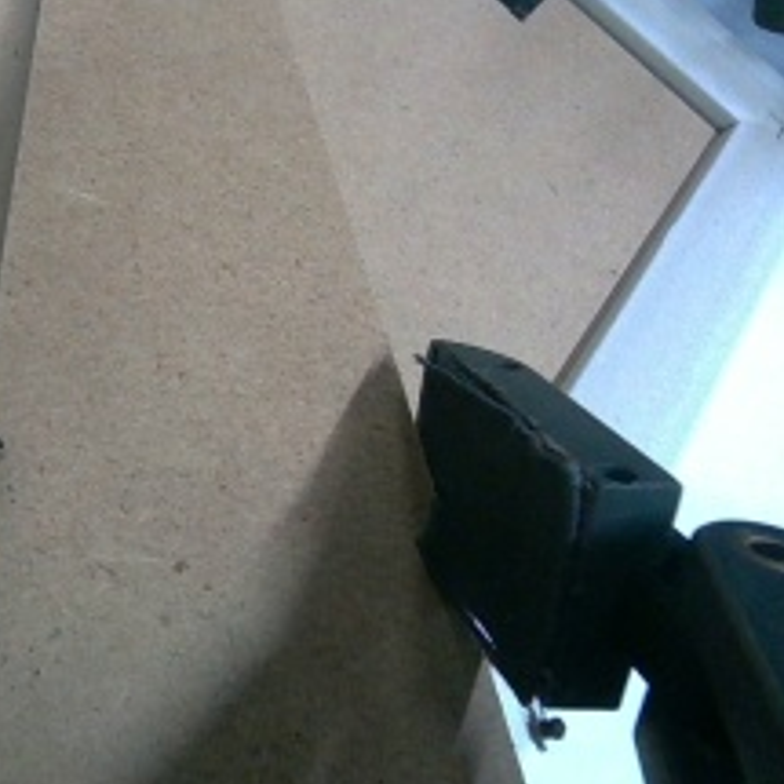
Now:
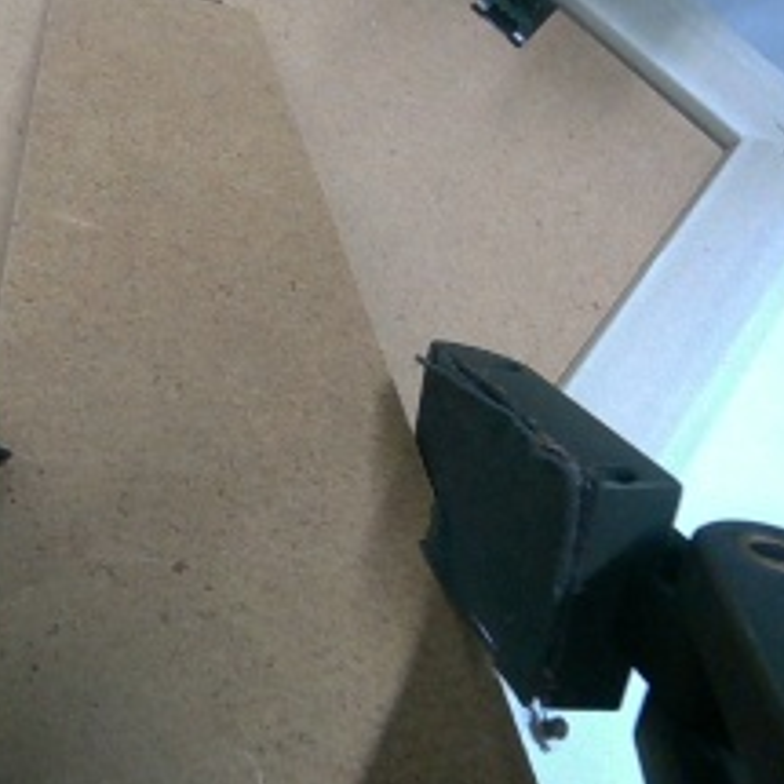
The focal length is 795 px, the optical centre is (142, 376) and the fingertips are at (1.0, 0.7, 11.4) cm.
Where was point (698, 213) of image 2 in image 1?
[704, 187]
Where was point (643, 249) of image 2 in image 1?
[652, 219]
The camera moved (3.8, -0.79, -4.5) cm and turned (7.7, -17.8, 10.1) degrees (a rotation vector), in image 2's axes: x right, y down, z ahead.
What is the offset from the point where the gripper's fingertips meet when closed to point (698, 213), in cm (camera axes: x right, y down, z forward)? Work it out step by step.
In image 1: (704, 187)
Lens distortion: small
Without the rotation = (704, 187) rotated by (-7.7, 17.8, -10.1) degrees = (1108, 105)
Parallax in x = 1108 − 698 = 410 px
Pixels from centre = 1108 − 142 = 966 px
Depth = (focal length × move right − pixels from centre × move ahead) / parallax = (795 × 3.8 − 966 × (-4.5)) / 410 = (3021 − (-4347)) / 410 = 7368 / 410 = 18.0 cm
Right of the camera = (x − centre x) × depth / focal length = (698 − 142) × 18.0 / 795 = 12.6 cm
Down from the camera = (y − centre y) × depth / focal length = (213 − 376) × 18.0 / 795 = -3.7 cm
From the fingertips = (right, down, depth) − fingertips = (12.6, -3.7, 18.0) − (1.0, 0.7, 11.4) = (11.6, -4.4, 6.6) cm
Between the fingers? no
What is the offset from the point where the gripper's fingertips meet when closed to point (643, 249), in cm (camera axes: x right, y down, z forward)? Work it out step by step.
In image 1: (652, 219)
Lens distortion: small
Without the rotation = (652, 219) rotated by (-7.7, 17.8, -10.1) degrees = (1036, 162)
Parallax in x = 1036 − 643 = 393 px
Pixels from centre = 1036 − 142 = 894 px
Depth = (focal length × move right − pixels from centre × move ahead) / parallax = (795 × 3.8 − 894 × (-4.5)) / 393 = (3021 − (-4023)) / 393 = 7044 / 393 = 17.9 cm
Right of the camera = (x − centre x) × depth / focal length = (643 − 142) × 17.9 / 795 = 11.3 cm
Down from the camera = (y − centre y) × depth / focal length = (249 − 376) × 17.9 / 795 = -2.9 cm
From the fingertips = (right, down, depth) − fingertips = (11.3, -2.9, 17.9) − (1.0, 0.7, 11.4) = (10.3, -3.6, 6.5) cm
Between the fingers? no
